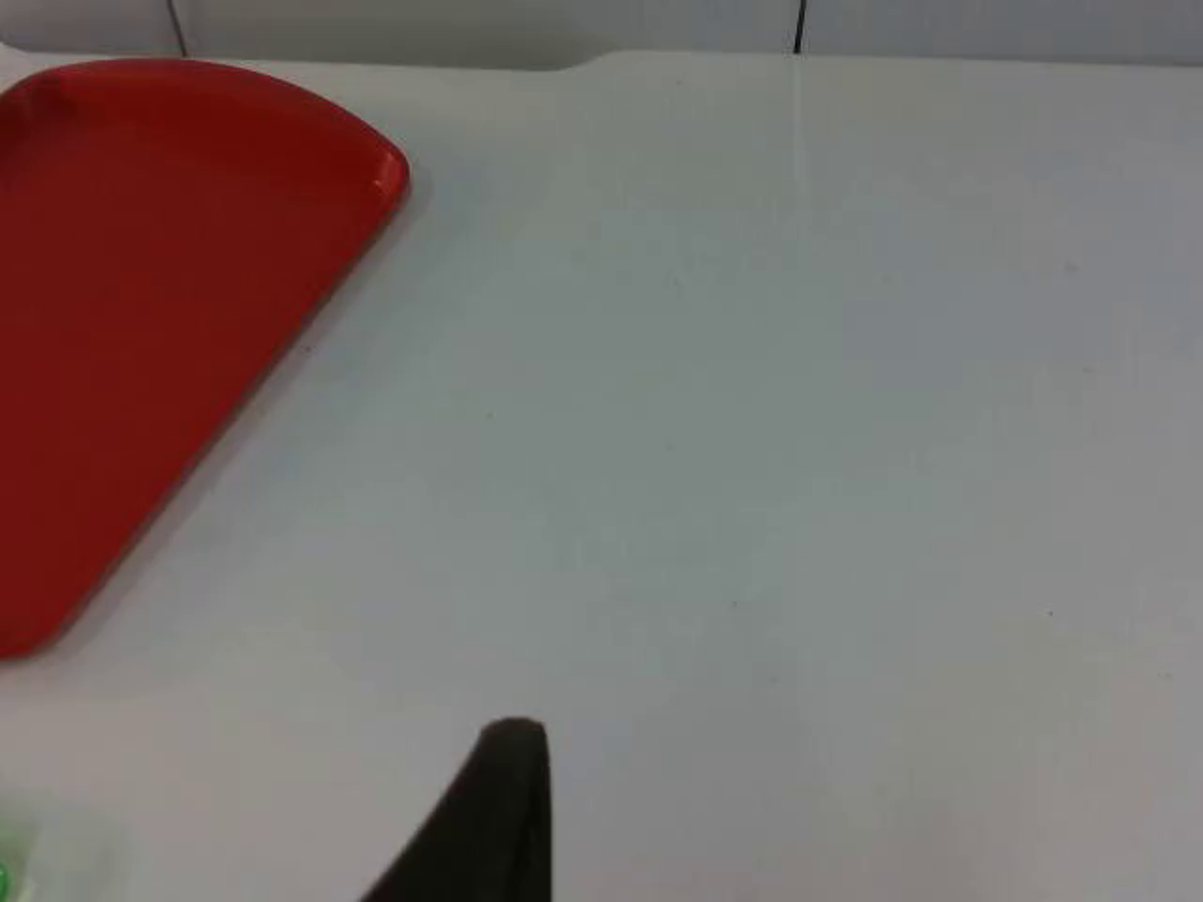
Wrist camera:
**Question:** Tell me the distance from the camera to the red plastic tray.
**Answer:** Approximately 60.9 cm.

